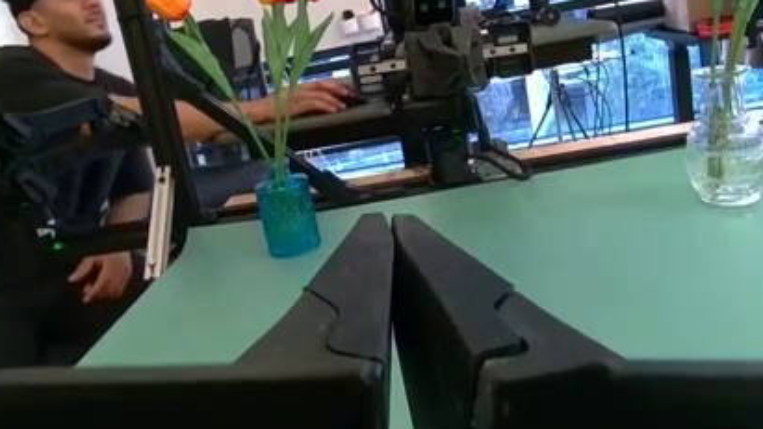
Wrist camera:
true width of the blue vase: 6.1 cm
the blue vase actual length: 8.7 cm
